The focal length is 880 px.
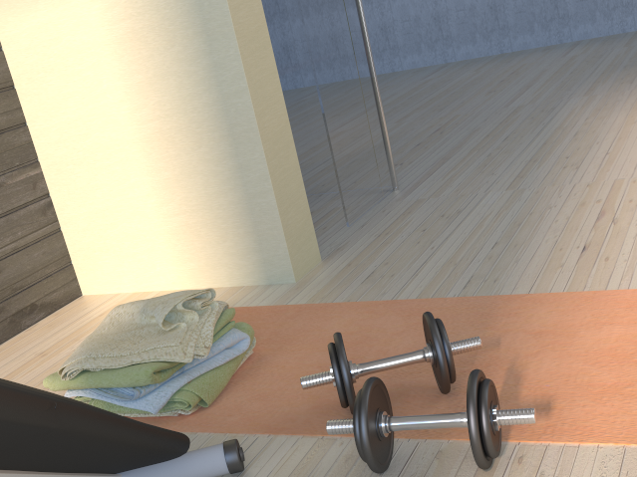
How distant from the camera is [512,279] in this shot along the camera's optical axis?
2.40m

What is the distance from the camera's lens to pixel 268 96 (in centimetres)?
273

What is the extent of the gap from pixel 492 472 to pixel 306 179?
245cm

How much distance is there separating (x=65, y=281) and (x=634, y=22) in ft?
18.0

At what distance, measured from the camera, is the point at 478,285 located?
2418 mm

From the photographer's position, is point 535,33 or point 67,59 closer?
point 67,59

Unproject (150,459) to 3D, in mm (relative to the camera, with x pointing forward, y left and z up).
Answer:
(1513, 289, -381)

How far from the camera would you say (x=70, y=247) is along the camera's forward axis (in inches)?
124

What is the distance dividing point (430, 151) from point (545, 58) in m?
2.79

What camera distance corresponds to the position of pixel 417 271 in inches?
104

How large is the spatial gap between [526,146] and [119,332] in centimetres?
232

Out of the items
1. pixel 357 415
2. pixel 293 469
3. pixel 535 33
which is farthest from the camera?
pixel 535 33

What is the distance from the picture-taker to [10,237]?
293 cm

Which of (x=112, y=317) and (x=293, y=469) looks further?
(x=112, y=317)

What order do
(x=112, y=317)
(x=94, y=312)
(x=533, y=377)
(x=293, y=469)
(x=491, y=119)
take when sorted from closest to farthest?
(x=293, y=469) < (x=533, y=377) < (x=112, y=317) < (x=94, y=312) < (x=491, y=119)

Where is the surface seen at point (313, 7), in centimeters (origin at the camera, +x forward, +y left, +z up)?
(311, 2, 80)

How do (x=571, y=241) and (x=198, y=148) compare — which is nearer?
(x=571, y=241)

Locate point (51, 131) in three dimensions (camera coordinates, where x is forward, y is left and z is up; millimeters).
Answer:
(3001, 895, 356)

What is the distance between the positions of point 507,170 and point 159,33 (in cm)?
157

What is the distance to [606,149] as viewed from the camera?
356cm

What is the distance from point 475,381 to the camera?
1.50 metres

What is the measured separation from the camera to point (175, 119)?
109 inches

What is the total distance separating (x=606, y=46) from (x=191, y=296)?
207 inches
